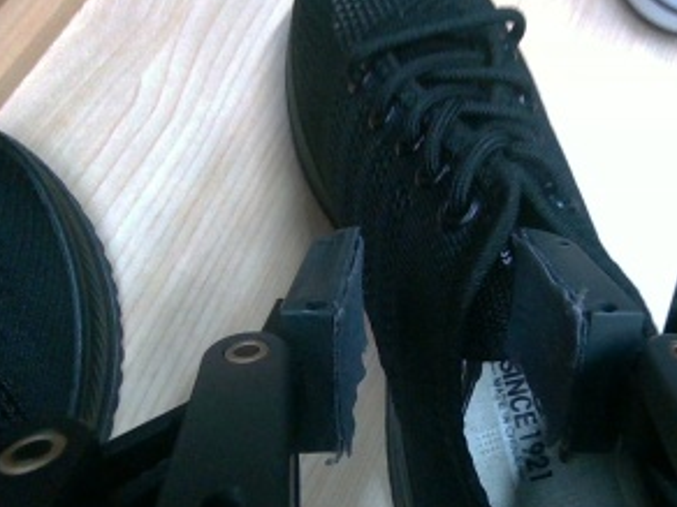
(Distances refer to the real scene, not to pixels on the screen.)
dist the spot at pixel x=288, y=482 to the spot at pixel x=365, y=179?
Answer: 10.9 centimeters
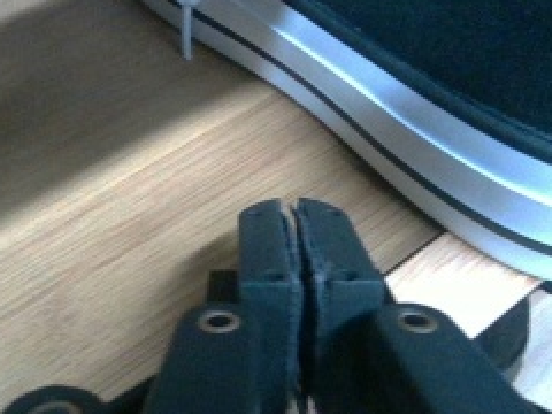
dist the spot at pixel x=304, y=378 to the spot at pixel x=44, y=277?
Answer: 7.0 centimeters
